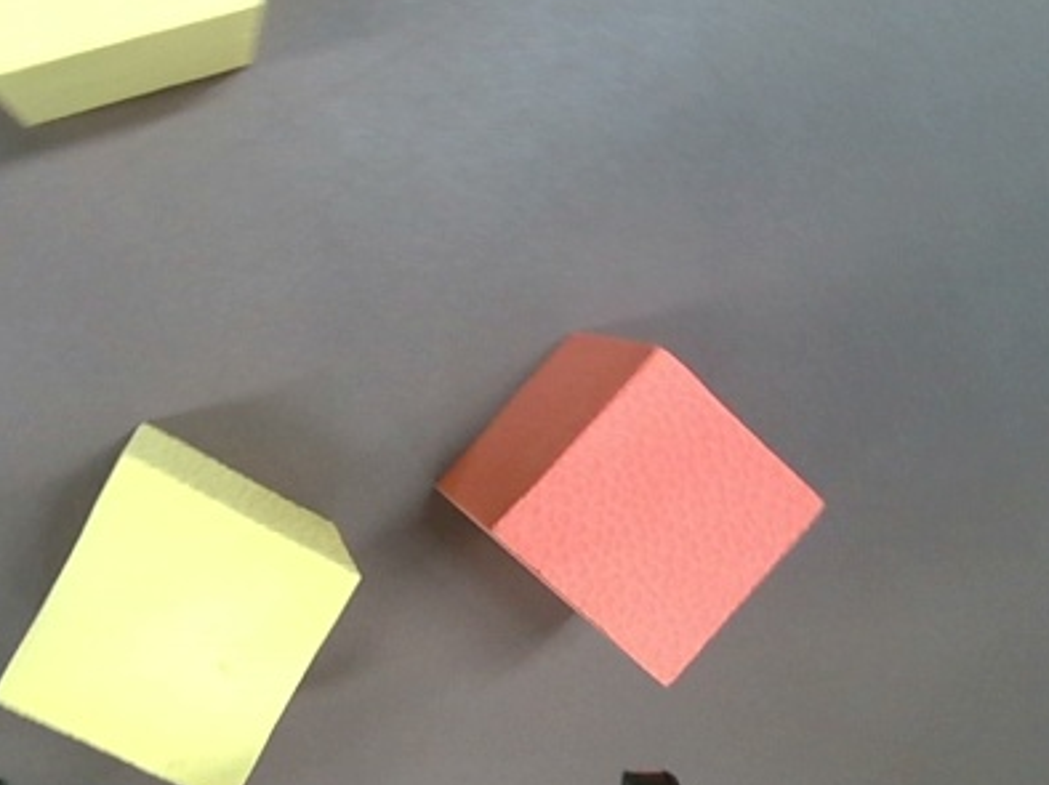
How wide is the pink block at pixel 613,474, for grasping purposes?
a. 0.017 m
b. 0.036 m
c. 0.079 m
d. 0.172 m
c
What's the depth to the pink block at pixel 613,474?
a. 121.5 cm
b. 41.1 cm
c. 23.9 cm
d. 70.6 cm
c
